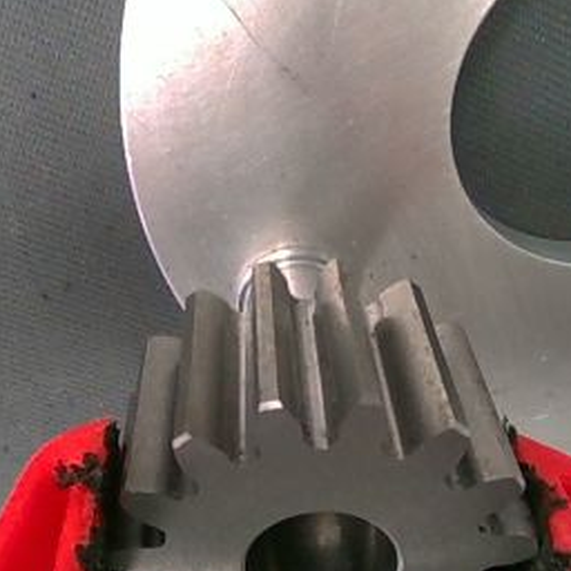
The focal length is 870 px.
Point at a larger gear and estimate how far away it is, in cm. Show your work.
Pixel: (322, 487)
Edges: (126, 478), (520, 478)
Apparent size = 520 - 126 = 394 px
True size ≈ 3.6 cm
Distance from the camera = focal length · true size / apparent size = 870 · 3.6 / 394 = 7.9 cm
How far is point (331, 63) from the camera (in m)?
0.114
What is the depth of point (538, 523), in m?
0.081
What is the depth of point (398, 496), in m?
0.080
